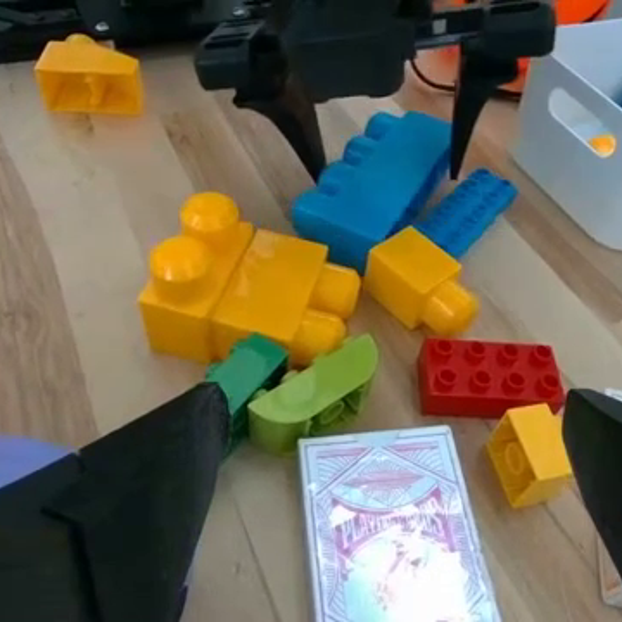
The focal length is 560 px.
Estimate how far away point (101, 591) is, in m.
0.064
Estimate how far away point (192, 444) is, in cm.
8.9
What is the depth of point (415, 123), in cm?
36.1
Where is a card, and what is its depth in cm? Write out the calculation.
Pixel: (386, 508)
Edge pixels: (304, 538), (474, 522)
Apparent size = sqrt((474 - 304)^2 + (538 - 522)^2) = 171 px
Physical size ≈ 6.6 cm
Depth = focal length * physical size / apparent size = 560 * 6.6 / 171 = 21.6 cm
